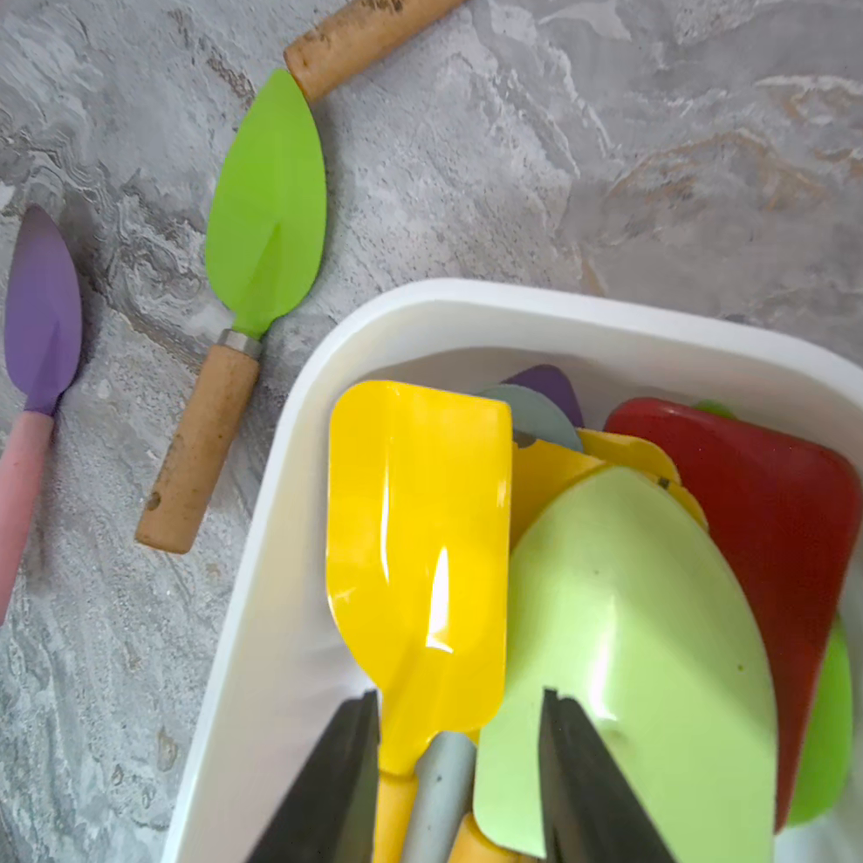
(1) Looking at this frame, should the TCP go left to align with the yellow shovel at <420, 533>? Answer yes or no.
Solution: yes
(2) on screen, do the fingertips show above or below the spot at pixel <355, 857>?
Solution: above
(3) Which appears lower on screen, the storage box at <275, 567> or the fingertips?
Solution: the fingertips
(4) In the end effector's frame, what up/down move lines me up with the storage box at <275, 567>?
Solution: down by 29 mm
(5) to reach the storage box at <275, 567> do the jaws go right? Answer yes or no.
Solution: no
